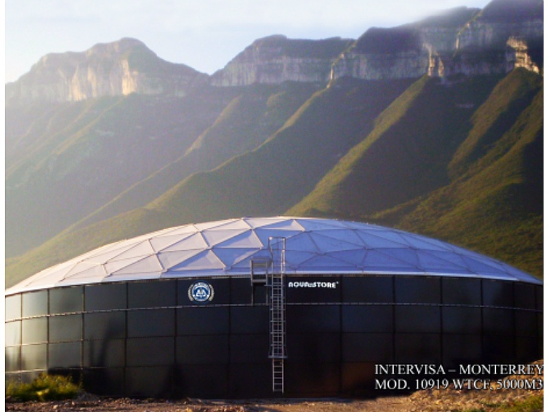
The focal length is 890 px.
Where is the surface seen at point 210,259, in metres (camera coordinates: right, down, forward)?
(-2.69, 2.23, 37.22)

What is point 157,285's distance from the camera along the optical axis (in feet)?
119

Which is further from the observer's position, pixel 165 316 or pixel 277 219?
pixel 277 219

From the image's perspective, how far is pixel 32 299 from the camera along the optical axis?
127ft

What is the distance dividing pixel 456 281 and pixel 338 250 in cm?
509

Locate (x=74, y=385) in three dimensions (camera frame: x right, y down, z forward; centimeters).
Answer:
(-815, 731, 3616)

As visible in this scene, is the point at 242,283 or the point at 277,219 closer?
the point at 242,283

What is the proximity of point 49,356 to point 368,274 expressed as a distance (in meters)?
13.9

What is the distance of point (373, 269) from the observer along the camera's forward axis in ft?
119

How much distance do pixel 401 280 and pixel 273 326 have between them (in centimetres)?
561

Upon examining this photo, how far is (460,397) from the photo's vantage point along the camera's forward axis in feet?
108

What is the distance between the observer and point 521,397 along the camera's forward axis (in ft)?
105

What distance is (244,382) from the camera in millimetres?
35094

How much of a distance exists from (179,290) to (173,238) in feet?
16.7

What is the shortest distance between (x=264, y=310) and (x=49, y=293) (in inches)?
382

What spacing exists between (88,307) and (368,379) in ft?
39.2

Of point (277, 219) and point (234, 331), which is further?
point (277, 219)

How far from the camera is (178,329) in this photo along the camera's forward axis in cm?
3578

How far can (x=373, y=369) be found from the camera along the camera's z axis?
3550 centimetres

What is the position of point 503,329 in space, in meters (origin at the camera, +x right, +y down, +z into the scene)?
(9.73, 5.27, 37.72)

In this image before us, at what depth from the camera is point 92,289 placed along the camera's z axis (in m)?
37.1
